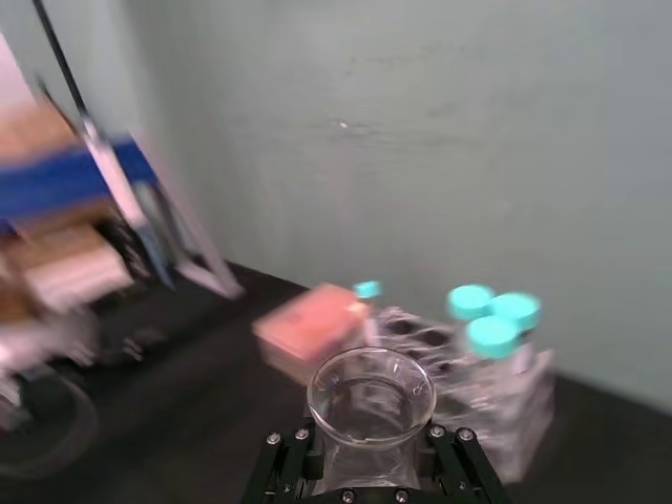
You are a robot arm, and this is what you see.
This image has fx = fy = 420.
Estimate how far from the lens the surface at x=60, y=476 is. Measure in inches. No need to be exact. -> Somewhere near 14 inches.
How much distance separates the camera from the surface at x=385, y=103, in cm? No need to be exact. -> The surface at x=385, y=103 sits about 56 centimeters away.
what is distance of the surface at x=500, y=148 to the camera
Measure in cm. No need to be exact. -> Estimated at 50 centimeters.
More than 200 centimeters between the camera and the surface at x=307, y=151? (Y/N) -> N
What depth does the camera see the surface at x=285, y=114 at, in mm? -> It's about 670 millimeters away.
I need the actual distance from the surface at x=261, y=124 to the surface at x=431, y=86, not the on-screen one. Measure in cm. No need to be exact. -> The distance is about 31 centimeters.
